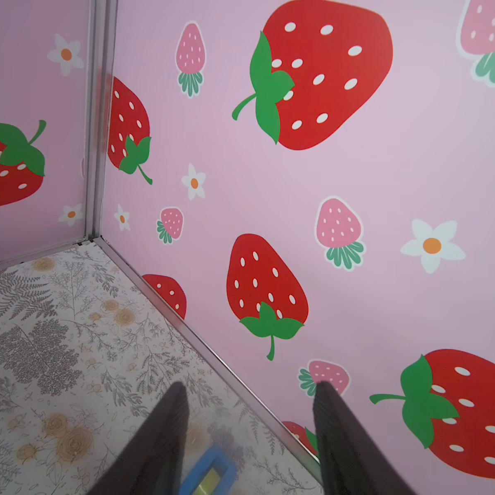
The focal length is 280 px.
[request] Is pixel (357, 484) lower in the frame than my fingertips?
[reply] Yes.
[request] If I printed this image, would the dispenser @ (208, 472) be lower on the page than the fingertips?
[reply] Yes.
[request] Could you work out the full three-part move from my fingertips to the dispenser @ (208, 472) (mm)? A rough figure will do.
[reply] Seen from the gripper's frame, the fingertips reach the dispenser @ (208, 472) by moving 60 mm to the left, 346 mm down and 147 mm forward.
